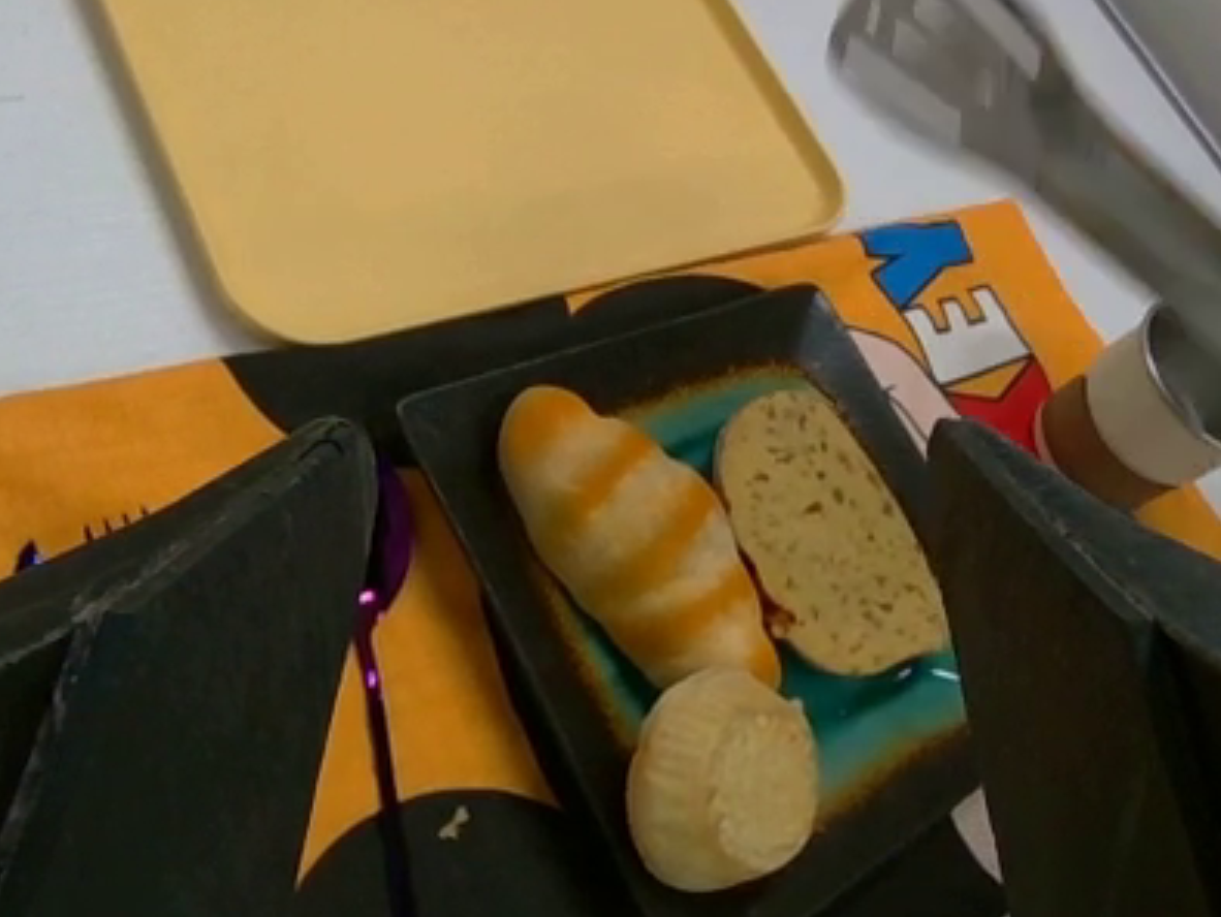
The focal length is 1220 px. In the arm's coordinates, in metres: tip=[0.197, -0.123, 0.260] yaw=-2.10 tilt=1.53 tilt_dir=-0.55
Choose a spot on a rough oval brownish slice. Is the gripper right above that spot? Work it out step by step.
Rough oval brownish slice: at (828, 528)
Where the gripper would land: (261, 859)
Error right in the image ≈ 0.175 m
Error up in the image ≈ 0.125 m
Image right, in the arm's axes = (cos(yaw), sin(yaw)) = (cos(-2.10), sin(-2.10)) = (-0.505, -0.863)
Image up, in the arm's axes = (-sin(yaw), cos(yaw)) = (0.863, -0.505)
Move = error right × image right + error up × image up = 0.175 × (-0.505, -0.863) + 0.125 × (0.863, -0.505) = (0.020, -0.214) m
Target = tip + move = (0.197, -0.123) + (0.020, -0.214) = (0.217, -0.337) m
Length of the move = √(0.020² + (-0.214)²) = 0.215 m
Lined up (within 0.02 m)? 0.215 ≥ 0.02, so no
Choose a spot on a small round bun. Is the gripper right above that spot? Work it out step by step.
Small round bun: at (720, 779)
Where the gripper would land: (261, 859)
Error right in the image ≈ 0.113 m
Error up in the image ≈ 0.021 m
Image right, in the arm's axes = (cos(yaw), sin(yaw)) = (cos(-2.10), sin(-2.10)) = (-0.505, -0.863)
Image up, in the arm's axes = (-sin(yaw), cos(yaw)) = (0.863, -0.505)
Move = error right × image right + error up × image up = 0.113 × (-0.505, -0.863) + 0.021 × (0.863, -0.505) = (-0.039, -0.108) m
Target = tip + move = (0.197, -0.123) + (-0.039, -0.108) = (0.158, -0.231) m
Length of the move = √((-0.039)² + (-0.108)²) = 0.115 m
Lined up (within 0.02 m)? 0.115 ≥ 0.02, so no
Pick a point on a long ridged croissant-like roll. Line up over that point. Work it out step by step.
Long ridged croissant-like roll: at (630, 528)
Where the gripper would land: (261, 859)
Error right in the image ≈ 0.089 m
Error up in the image ≈ 0.101 m
Image right, in the arm's axes = (cos(yaw), sin(yaw)) = (cos(-2.10), sin(-2.10)) = (-0.505, -0.863)
Image up, in the arm's axes = (-sin(yaw), cos(yaw)) = (0.863, -0.505)
Move = error right × image right + error up × image up = 0.089 × (-0.505, -0.863) + 0.101 × (0.863, -0.505) = (0.042, -0.128) m
Target = tip + move = (0.197, -0.123) + (0.042, -0.128) = (0.239, -0.251) m
Length of the move = √(0.042² + (-0.128)²) = 0.135 m
Lined up to begin with (within 0.02 m)? 0.135 ≥ 0.02, so no
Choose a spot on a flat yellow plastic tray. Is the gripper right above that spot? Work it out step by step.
Flat yellow plastic tray: at (444, 91)
Where the gripper would land: (261, 859)
Error right in the image ≈ 0.014 m
Error up in the image ≈ 0.307 m
Image right, in the arm's axes = (cos(yaw), sin(yaw)) = (cos(-2.10), sin(-2.10)) = (-0.505, -0.863)
Image up, in the arm's axes = (-sin(yaw), cos(yaw)) = (0.863, -0.505)
Move = error right × image right + error up × image up = 0.014 × (-0.505, -0.863) + 0.307 × (0.863, -0.505) = (0.258, -0.167) m
Target = tip + move = (0.197, -0.123) + (0.258, -0.167) = (0.455, -0.290) m
Length of the move = √(0.258² + (-0.167)²) = 0.307 m
Lined up (within 0.02 m)? 0.307 ≥ 0.02, so no
